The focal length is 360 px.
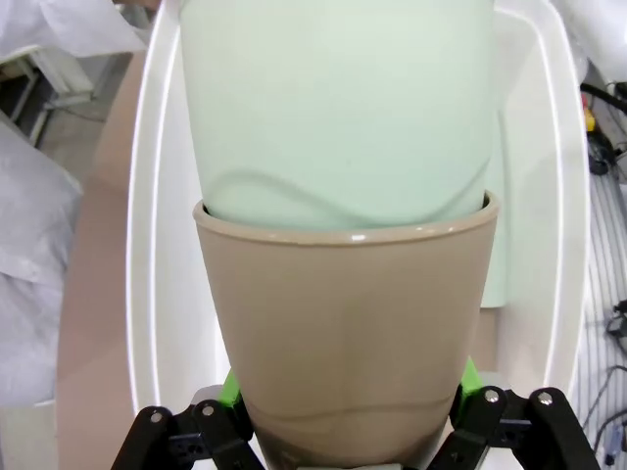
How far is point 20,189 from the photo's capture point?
1.176 ft

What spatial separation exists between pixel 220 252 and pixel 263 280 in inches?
0.43

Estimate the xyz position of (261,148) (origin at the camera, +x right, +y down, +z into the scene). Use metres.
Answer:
(-0.009, -0.016, 0.061)

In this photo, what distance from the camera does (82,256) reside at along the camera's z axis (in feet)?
1.366

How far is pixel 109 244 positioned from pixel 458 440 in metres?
0.469

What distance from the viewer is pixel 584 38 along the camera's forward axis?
0.356 meters

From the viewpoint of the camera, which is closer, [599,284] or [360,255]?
[360,255]

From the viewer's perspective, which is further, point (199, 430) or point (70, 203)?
point (70, 203)

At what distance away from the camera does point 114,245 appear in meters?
0.424

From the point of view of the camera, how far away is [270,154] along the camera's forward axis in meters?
0.061

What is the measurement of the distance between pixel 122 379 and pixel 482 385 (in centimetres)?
41.4

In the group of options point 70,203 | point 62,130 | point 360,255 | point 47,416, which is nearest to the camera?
point 360,255

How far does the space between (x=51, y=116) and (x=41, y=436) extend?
1.704m

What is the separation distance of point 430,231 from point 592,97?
1050 millimetres

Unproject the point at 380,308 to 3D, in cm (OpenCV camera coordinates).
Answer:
(1.2, 1.2, 6.4)

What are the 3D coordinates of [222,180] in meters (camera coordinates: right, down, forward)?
(-0.018, -0.012, 0.068)

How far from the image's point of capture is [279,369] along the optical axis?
7.5 cm

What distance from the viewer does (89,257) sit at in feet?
1.368

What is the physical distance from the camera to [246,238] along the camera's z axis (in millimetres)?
63

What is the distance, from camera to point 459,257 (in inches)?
2.54

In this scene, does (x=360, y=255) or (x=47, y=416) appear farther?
(x=47, y=416)

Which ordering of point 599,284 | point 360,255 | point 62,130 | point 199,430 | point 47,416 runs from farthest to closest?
point 62,130
point 47,416
point 599,284
point 199,430
point 360,255

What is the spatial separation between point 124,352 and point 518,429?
1.395ft
